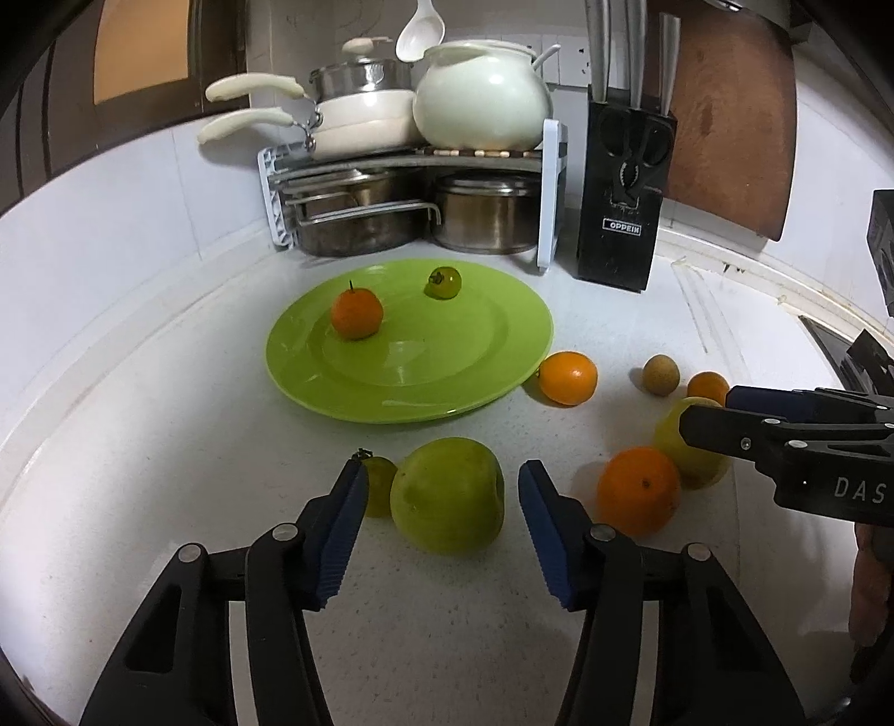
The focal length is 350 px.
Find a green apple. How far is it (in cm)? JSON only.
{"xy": [448, 485], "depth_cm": 12.1}
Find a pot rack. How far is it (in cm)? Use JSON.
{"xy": [280, 165], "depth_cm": 39.4}
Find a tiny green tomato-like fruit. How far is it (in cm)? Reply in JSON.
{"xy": [445, 283], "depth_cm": 29.3}
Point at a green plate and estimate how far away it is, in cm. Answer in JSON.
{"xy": [439, 359], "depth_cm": 24.1}
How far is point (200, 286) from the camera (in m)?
0.367
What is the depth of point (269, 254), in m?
0.464
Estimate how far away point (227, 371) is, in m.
0.251
